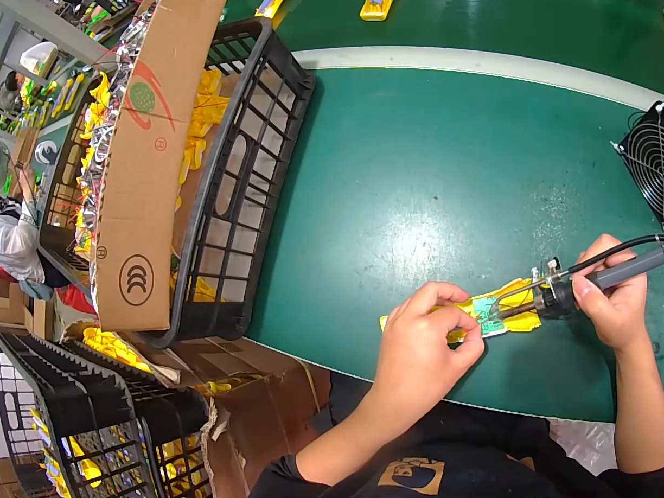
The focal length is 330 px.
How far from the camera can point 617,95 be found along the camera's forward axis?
10.78 inches

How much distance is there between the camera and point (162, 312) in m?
0.30

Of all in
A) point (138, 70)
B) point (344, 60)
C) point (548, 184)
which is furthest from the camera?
point (344, 60)

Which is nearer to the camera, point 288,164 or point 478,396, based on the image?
point 478,396

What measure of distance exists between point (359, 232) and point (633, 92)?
0.42 m

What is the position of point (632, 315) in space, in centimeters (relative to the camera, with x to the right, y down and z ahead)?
(22.5, 5.2, 17.1)

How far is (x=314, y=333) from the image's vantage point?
385 mm

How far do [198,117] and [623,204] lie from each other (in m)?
0.59

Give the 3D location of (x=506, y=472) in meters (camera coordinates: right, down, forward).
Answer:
(0.163, 0.224, 0.239)

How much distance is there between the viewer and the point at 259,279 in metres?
0.42

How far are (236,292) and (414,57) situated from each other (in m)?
0.40

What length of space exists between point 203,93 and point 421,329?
46.6 centimetres

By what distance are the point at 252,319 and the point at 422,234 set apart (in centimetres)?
24.0

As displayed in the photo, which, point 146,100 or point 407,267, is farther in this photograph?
point 407,267

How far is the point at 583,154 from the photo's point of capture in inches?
11.44

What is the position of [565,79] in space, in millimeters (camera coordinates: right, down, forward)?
(295, -225, 310)

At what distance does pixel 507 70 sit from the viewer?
34.0 cm

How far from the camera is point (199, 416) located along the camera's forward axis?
0.41m

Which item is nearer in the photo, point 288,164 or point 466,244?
point 466,244

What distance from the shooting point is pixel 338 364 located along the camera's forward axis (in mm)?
366

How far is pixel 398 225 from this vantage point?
372 mm

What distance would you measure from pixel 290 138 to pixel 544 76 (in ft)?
1.15

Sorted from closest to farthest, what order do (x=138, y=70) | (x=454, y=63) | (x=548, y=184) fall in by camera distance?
(x=138, y=70) < (x=548, y=184) < (x=454, y=63)
